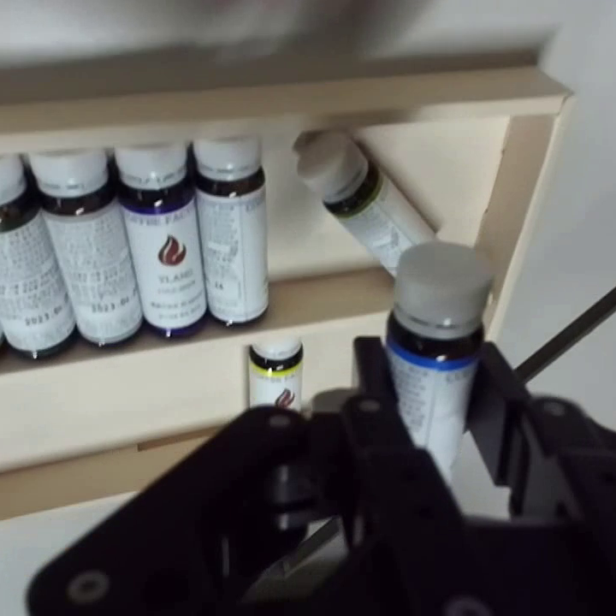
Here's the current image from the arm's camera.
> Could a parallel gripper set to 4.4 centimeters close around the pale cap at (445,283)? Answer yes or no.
yes
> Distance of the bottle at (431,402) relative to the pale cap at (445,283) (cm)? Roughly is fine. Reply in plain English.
Best guess: 3 centimeters.
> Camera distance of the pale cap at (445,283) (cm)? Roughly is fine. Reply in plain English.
It's about 15 centimeters away.
